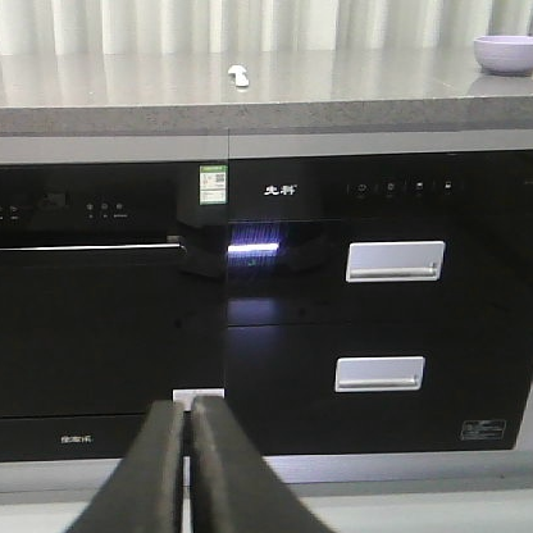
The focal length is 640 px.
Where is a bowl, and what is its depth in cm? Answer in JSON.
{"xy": [500, 54], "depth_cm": 108.4}
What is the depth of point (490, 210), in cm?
105.2
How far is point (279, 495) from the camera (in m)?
0.079
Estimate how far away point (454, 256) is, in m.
1.088
